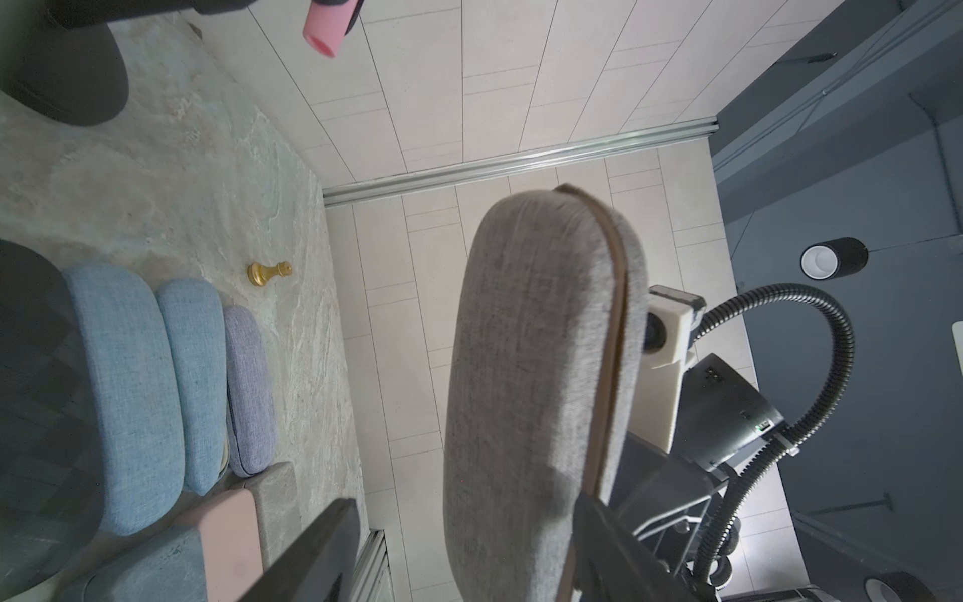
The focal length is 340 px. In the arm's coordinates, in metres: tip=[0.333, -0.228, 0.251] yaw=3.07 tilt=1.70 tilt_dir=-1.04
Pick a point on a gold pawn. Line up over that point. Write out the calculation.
Gold pawn: pixel (268, 272)
Going straight down, the gripper lands at: (468, 506)
Error right in the picture: about -0.202 m
Error up in the picture: about 0.306 m
Picture right, in the arm's axes = (cos(yaw), sin(yaw)) = (cos(3.07), sin(3.07)) = (-0.997, 0.072)
Picture up, in the arm's axes = (-sin(yaw), cos(yaw)) = (-0.072, -0.997)
Move = error right * picture right + error up * picture up = -0.202 * (-0.997, 0.072) + 0.306 * (-0.072, -0.997) = (0.179, -0.320) m
Goal = tip + move = (0.333, -0.228) + (0.179, -0.320) = (0.512, -0.548) m
Length of the move = sqrt(0.179^2 + (-0.320)^2) = 0.367 m
Lined up already (within 0.02 m)? 0.367 >= 0.02, so no
